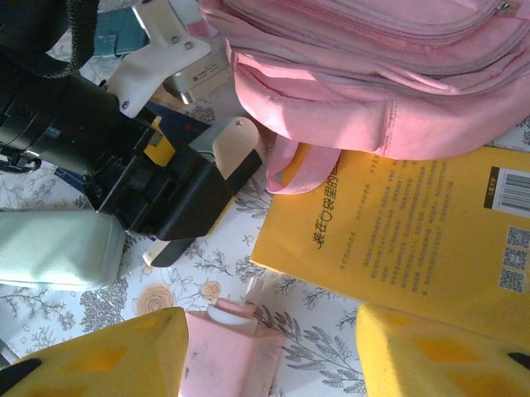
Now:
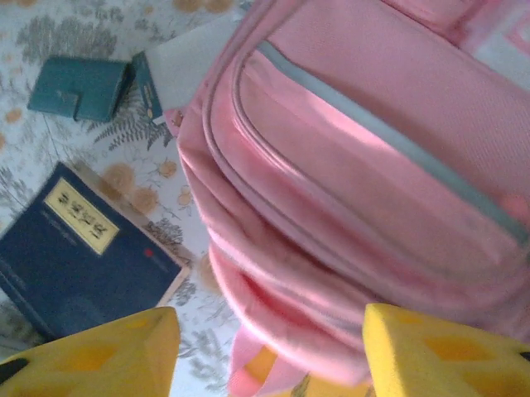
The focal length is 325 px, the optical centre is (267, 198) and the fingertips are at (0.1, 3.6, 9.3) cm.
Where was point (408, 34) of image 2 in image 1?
out of view
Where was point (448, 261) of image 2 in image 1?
[430, 18]
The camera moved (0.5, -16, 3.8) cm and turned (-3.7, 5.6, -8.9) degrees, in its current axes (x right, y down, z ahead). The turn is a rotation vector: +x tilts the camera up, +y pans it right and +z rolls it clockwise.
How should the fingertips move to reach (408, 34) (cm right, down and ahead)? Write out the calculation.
Match in image 1: out of view, so can't triangulate
Depth by eye ≈ 22.2 cm
Right of the camera ≈ 9.8 cm
Down from the camera ≈ -11.4 cm
Offset = (right, down, depth) - fingertips = (9.8, -11.4, 22.2) - (0.1, 3.6, 9.3) = (9.7, -15.0, 12.9) cm
Between the fingers? no
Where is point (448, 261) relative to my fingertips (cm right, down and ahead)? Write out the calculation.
Match in image 1: (430, 18)
Lens distortion: small
With the camera's turn undone = (430, 18) rotated by (3.7, -5.6, 8.9) degrees = (424, 24)
Disparity in y = 24 - 261 = -237 px
Pixels from centre = 24 - 198 = -174 px
Depth = (focal length * move down - pixels from centre * move ahead) / disparity = (325 * (-16) - (-174) * 3.8) / (-237) = (-5200 - (-661.2)) / (-237) = -4538.8 / (-237) = 19.2 cm
Right of the camera = (x - centre x) * depth / focal length = (448 - 267) * 19.2 / 325 = 10.7 cm
Down from the camera = (y - centre y) * depth / focal length = (261 - 198) * 19.2 / 325 = 3.7 cm
Offset = (right, down, depth) - fingertips = (10.7, 3.7, 19.2) - (0.1, 3.6, 9.3) = (10.6, 0.1, 9.9) cm
Between the fingers? no
